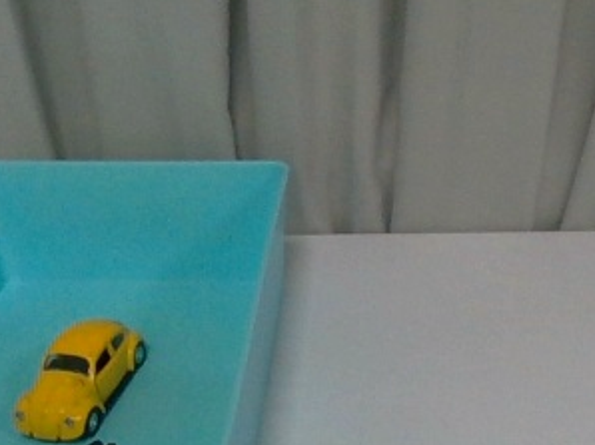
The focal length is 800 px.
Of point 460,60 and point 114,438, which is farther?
point 460,60

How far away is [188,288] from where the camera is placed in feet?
2.031

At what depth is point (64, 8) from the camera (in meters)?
0.589

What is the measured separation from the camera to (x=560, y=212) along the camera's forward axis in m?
0.654

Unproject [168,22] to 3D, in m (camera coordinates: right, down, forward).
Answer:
(-0.089, -0.139, 0.579)

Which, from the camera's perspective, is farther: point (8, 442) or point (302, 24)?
point (302, 24)

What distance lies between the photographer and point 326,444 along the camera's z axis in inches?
17.92

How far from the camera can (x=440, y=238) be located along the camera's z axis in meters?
0.702

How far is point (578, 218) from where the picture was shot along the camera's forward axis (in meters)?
0.650

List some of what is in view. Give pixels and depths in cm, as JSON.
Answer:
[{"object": "yellow beetle toy", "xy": [82, 378], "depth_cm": 45.5}, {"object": "turquoise box", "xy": [244, 392], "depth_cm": 36.1}]

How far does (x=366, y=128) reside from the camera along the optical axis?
2.009 ft

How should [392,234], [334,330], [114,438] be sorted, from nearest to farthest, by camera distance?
[114,438] < [334,330] < [392,234]

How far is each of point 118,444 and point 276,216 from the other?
166 mm

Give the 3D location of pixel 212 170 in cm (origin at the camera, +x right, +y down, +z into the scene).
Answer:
(-5.9, -3.6, 57.4)

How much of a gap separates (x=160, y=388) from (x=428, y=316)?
0.204 meters

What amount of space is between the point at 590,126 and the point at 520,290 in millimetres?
140

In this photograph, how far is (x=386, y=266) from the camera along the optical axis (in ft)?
2.170

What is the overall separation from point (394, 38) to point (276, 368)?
25.3 cm
